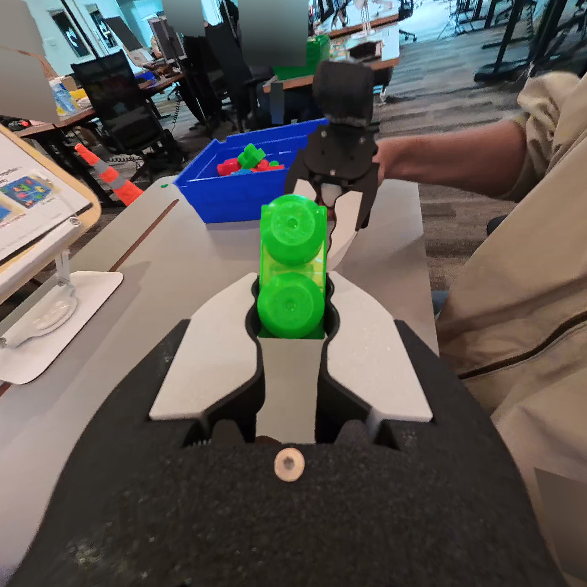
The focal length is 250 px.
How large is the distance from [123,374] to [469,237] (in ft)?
5.190

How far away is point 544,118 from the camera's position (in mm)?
291

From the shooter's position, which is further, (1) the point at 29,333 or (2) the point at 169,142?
(2) the point at 169,142

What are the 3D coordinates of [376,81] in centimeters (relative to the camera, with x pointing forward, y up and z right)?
(143.5, 123.5, 48.4)

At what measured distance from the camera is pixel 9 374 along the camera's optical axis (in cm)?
37.7

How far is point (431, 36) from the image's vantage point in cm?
434.1

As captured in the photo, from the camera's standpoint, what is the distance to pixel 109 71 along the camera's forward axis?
2.017 meters

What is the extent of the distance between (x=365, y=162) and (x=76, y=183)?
466mm

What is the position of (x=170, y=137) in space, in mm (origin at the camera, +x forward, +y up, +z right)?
(3081, 1949, -1539)

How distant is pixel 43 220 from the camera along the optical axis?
36.3 centimetres

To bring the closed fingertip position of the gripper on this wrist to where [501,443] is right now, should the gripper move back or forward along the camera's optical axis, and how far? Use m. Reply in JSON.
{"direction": "back", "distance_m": 0.087}

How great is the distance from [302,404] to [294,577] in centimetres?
23.9

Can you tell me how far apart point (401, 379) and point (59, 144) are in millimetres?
3330

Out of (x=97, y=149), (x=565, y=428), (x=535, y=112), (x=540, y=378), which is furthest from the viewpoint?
(x=97, y=149)

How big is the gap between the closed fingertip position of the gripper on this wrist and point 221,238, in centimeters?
40.0

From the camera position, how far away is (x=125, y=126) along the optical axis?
2.275 m

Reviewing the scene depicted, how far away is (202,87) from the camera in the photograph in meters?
3.101

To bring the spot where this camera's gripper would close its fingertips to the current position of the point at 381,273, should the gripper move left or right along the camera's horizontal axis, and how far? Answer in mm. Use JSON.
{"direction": "right", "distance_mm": 128}

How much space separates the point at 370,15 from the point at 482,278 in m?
2.885

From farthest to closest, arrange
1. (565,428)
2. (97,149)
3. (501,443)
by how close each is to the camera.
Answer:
(97,149) → (565,428) → (501,443)

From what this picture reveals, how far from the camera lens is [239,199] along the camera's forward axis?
0.477 metres

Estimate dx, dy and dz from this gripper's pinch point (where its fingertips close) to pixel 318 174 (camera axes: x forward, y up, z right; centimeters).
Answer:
(12.0, 11.8, 2.8)

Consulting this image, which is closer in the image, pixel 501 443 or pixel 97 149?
pixel 501 443

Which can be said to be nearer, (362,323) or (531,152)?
(362,323)

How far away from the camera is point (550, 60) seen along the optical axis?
8.383ft

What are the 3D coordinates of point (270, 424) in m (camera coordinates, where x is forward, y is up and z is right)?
(0.257, -0.137, -0.024)
